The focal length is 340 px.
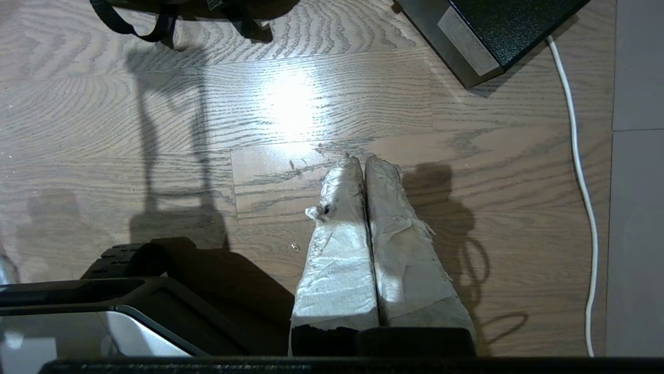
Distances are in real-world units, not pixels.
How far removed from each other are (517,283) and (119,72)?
747 mm

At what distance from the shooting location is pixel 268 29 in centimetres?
52.0

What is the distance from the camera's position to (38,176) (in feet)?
1.852

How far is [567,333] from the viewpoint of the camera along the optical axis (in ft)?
1.898

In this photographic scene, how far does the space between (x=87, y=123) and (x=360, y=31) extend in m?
0.470

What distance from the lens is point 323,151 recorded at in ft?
1.777

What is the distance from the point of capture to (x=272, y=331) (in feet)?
1.774

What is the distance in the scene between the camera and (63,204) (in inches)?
22.45

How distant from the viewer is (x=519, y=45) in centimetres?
36.9

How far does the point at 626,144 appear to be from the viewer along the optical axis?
499 millimetres

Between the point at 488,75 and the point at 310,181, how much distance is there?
0.979 ft

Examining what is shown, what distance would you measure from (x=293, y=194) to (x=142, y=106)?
0.935 ft

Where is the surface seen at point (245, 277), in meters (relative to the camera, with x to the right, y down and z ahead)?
(-0.152, 0.153, 0.578)

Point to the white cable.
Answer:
[581,182]

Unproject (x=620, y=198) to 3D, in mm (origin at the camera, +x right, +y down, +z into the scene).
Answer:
(457, 16, 523)
